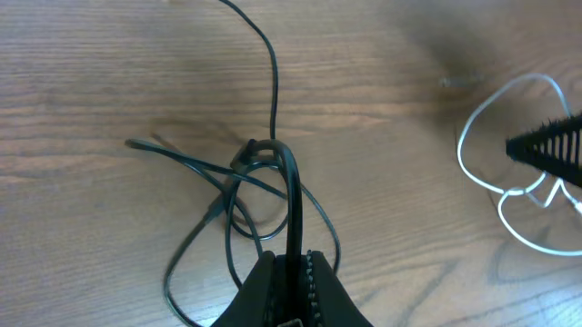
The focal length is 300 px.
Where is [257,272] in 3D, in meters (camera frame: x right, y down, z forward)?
(-0.009, 0.029, 0.078)

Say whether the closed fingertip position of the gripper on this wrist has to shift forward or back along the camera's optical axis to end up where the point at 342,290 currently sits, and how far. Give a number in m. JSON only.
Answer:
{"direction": "back", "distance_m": 0.025}

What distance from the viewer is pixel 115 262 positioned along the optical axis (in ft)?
0.830

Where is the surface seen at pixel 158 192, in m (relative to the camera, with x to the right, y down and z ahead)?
(-0.126, 0.026, 0.276)

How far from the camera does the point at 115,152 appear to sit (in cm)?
27.5

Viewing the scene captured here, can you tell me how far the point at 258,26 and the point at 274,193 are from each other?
0.657 feet

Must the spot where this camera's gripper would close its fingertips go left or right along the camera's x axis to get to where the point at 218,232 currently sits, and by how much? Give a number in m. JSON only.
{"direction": "left", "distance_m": 0.070}

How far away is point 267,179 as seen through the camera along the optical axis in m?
0.307

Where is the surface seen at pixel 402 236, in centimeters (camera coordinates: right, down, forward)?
(12.3, 8.2, 33.2)

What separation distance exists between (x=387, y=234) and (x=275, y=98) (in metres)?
0.197

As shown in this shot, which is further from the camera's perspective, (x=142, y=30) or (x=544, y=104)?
(x=544, y=104)

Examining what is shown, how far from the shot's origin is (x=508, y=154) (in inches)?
10.33

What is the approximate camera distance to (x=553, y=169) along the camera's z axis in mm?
234

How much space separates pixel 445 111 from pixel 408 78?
66mm

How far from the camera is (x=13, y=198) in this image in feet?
0.802

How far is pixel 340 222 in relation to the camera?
31.7cm

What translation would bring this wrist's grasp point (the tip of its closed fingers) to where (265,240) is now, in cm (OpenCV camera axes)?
(-2.7, 4.1, 19.6)

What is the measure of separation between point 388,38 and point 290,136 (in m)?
0.209

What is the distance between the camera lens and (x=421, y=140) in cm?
37.3

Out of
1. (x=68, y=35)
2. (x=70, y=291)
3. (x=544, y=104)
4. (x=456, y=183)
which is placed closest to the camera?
(x=70, y=291)

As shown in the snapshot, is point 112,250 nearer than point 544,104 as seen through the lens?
Yes

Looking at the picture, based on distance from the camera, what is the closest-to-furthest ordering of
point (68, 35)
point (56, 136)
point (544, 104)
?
point (56, 136)
point (68, 35)
point (544, 104)

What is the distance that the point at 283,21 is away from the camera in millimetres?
362

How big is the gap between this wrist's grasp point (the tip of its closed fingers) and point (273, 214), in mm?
206

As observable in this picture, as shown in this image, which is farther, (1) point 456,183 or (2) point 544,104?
(2) point 544,104

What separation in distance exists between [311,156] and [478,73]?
30.3cm

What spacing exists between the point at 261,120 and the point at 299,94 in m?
0.058
